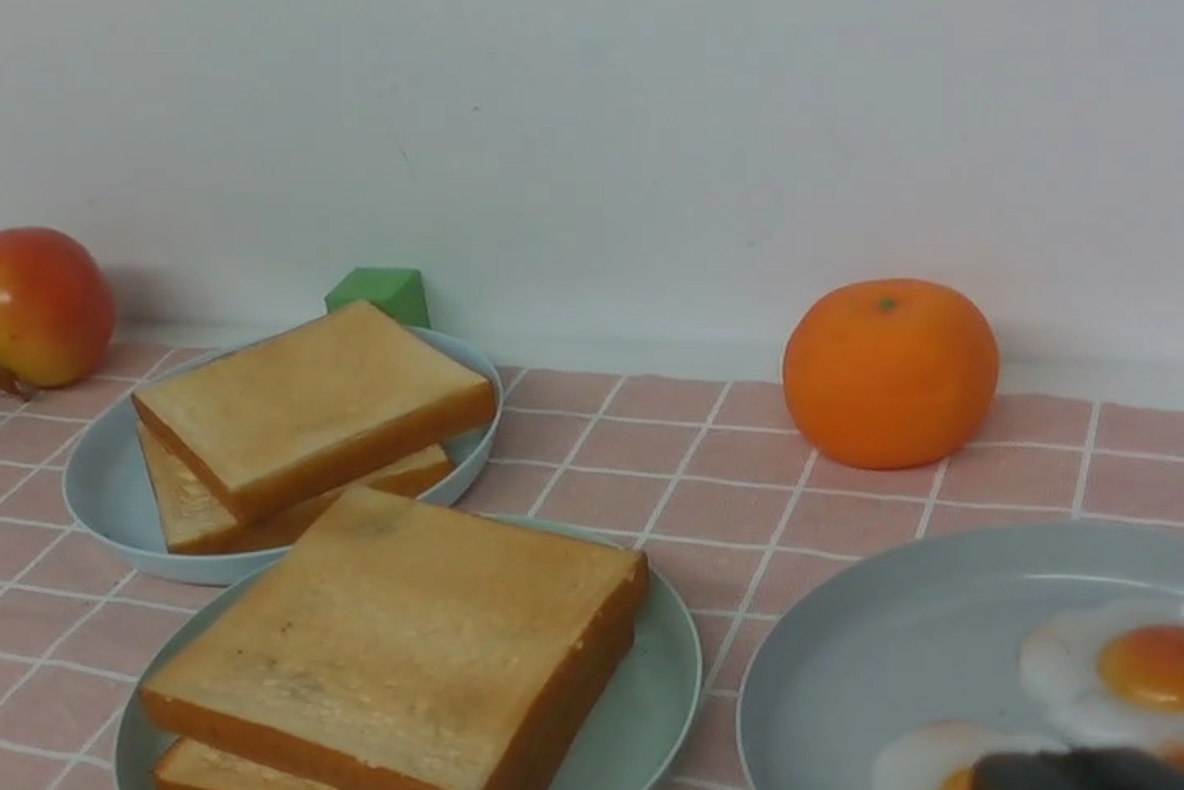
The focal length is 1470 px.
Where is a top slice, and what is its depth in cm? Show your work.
Location: (341, 395)
Edge pixels: (180, 460), (447, 355)
Apparent size = √((447 - 180)² + (460 - 355)²) = 287 px
Actual size ≈ 11.6 cm
Depth = focal length · actual size / apparent size = 1470 · 11.6 / 287 = 59.4 cm
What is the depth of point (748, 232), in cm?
61.6
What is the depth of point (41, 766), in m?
0.492
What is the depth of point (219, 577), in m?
0.555
